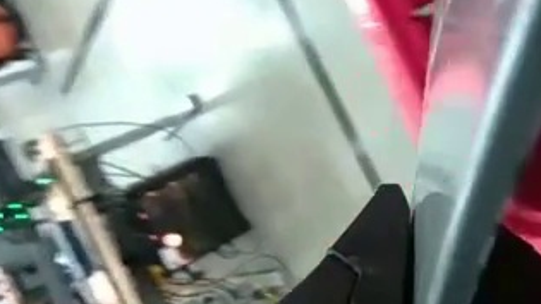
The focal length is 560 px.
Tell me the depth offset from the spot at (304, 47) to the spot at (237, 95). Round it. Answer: About 2 feet further away.
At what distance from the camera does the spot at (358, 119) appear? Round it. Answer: The depth is 6 feet.
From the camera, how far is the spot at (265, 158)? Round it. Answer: The camera is 8 feet from the spot at (265, 158).
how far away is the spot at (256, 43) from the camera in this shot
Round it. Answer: 7 feet.
